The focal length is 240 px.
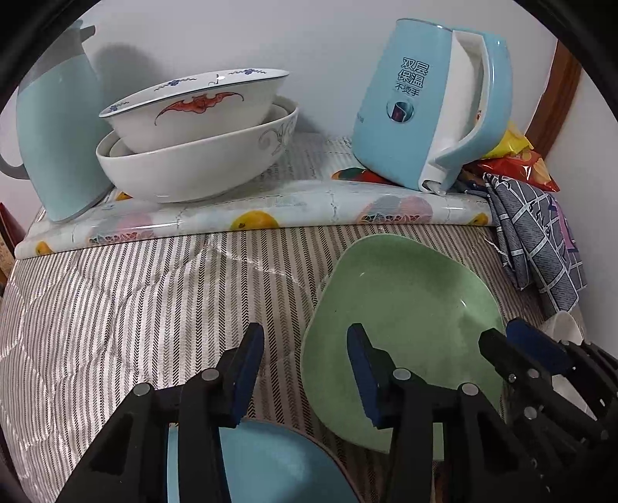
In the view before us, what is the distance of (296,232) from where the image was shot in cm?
19.5

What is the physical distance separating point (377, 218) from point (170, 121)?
0.180 m

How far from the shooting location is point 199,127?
12.8cm

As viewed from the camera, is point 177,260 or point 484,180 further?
point 484,180

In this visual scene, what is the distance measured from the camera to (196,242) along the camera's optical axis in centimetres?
17.9

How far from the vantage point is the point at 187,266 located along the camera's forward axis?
0.544ft

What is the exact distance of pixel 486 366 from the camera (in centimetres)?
13.6

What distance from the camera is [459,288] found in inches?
6.40

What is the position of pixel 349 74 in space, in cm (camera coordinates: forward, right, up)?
(24.5, 6.2, 27.1)

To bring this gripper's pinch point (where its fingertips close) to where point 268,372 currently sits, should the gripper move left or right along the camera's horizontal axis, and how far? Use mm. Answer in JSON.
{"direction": "left", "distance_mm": 22}

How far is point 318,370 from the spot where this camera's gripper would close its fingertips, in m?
0.024

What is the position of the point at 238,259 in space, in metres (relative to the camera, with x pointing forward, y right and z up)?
(0.177, -0.051, 0.007)

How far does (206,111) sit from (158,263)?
12.1 cm

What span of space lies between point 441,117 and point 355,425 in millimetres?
255

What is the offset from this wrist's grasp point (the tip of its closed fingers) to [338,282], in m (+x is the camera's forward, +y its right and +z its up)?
(0.017, 0.021, 0.026)

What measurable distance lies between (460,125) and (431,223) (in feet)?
0.344

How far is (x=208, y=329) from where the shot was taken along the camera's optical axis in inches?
5.67

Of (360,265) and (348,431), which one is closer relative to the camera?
(348,431)

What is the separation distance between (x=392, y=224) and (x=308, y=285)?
0.108 m

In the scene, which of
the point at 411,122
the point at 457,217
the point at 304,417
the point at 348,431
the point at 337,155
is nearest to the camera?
the point at 348,431

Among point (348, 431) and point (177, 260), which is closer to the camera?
point (348, 431)

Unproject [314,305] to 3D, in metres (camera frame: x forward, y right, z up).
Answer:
(0.163, 0.007, -0.025)

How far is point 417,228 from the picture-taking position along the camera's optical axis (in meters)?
0.219

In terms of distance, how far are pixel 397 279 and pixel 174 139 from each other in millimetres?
192

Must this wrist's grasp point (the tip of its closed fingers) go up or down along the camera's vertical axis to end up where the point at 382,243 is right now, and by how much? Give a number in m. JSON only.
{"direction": "up", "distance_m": 0.053}

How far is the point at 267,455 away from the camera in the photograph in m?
0.085

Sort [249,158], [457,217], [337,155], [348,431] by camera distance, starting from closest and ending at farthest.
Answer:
[348,431], [249,158], [457,217], [337,155]
